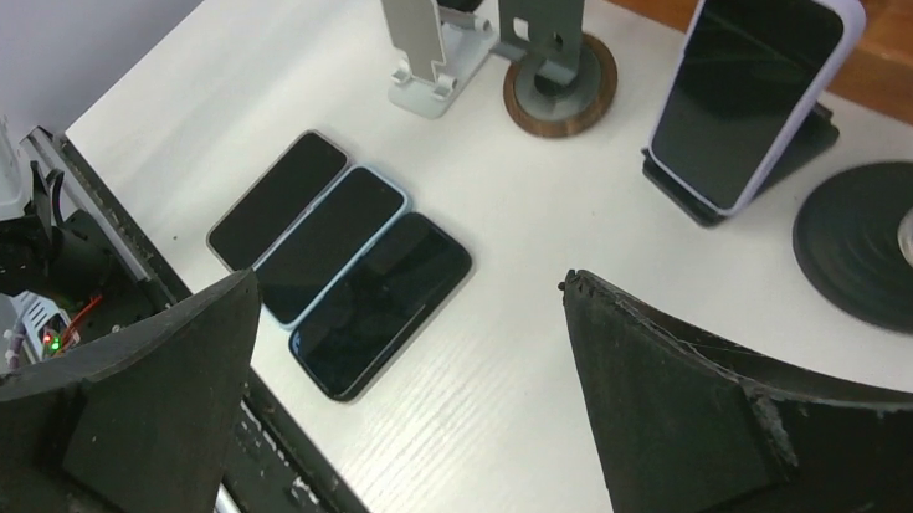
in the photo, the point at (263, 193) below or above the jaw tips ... above
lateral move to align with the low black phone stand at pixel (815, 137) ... right: 276 mm
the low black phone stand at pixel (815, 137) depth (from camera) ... 366 mm
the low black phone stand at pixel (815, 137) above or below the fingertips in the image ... above
